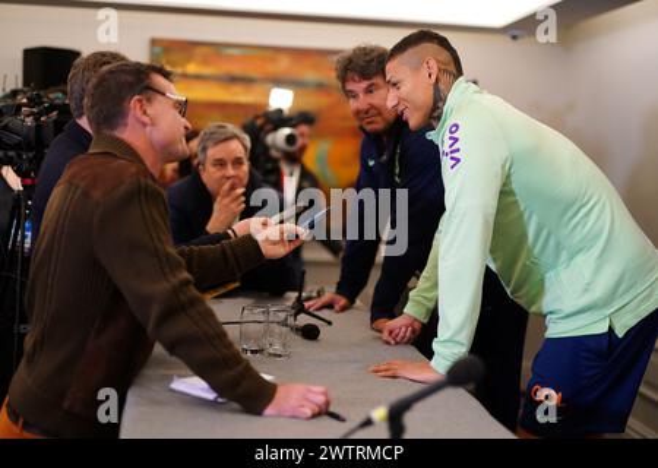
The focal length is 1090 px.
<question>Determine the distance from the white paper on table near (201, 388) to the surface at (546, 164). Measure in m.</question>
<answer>0.986 m</answer>
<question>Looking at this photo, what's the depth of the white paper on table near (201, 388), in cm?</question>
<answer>236.4 cm</answer>
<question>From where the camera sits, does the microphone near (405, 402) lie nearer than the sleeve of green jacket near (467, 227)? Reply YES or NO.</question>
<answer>YES</answer>
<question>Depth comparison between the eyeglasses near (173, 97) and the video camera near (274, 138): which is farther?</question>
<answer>the video camera</answer>
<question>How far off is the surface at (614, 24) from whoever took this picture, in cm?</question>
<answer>483.7 cm</answer>
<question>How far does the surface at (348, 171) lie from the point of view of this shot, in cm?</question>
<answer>550.2 cm</answer>
